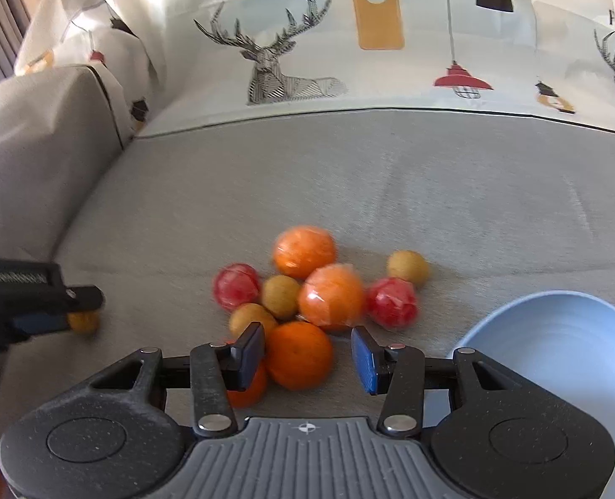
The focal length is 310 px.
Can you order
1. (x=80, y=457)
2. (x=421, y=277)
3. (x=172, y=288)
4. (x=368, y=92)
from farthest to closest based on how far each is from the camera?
(x=368, y=92), (x=172, y=288), (x=421, y=277), (x=80, y=457)

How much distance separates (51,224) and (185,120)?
0.715 ft

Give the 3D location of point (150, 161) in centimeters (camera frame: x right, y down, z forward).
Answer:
(-18.4, -10.5, 32.7)

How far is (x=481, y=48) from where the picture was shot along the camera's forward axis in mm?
317

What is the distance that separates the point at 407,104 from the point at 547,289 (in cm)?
24.5

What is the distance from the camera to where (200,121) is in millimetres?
361

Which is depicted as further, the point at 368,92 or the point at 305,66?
the point at 305,66

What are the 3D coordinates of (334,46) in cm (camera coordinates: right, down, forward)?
(3.6, -27.1, 35.6)

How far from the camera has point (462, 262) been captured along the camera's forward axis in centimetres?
20.1

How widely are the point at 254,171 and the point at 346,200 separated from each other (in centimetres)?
9.5

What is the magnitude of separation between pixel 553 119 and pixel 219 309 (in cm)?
42.0

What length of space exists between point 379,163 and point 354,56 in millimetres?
201

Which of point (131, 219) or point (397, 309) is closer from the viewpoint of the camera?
point (397, 309)

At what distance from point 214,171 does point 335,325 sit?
0.671 ft

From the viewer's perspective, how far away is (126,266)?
24.2cm

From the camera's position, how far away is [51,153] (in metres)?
0.22

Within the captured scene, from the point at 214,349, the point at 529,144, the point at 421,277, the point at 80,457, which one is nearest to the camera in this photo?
the point at 80,457

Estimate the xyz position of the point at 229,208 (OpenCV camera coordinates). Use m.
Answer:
(-0.066, -0.035, 0.262)

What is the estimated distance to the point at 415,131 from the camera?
28.5cm

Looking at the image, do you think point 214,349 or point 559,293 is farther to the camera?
point 559,293

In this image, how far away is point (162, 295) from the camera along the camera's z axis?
22.1 cm

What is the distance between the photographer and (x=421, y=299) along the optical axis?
7.56 inches

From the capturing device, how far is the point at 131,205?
0.29 m
